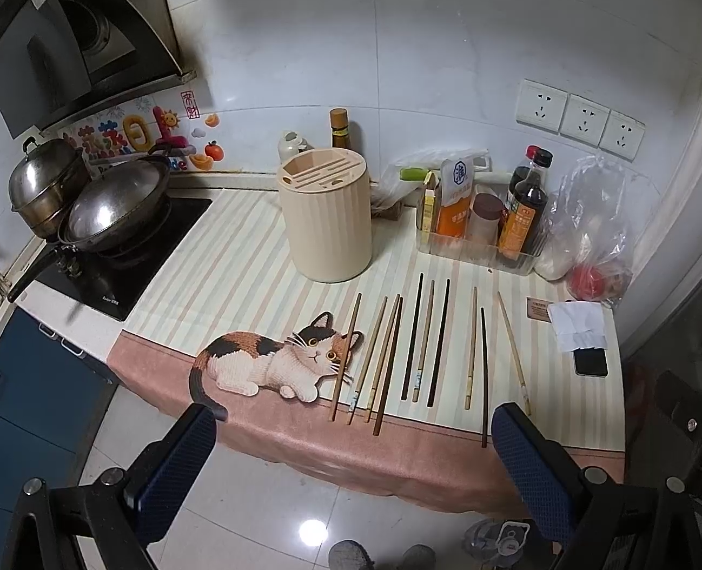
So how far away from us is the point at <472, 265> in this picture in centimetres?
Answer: About 62 cm.
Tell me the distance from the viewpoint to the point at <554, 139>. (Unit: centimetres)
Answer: Roughly 50 cm.
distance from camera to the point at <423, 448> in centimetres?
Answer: Maybe 42 cm.
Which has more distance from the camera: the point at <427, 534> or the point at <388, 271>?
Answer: That's the point at <427, 534>.
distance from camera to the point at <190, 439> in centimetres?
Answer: It's roughly 9 cm from the lens.
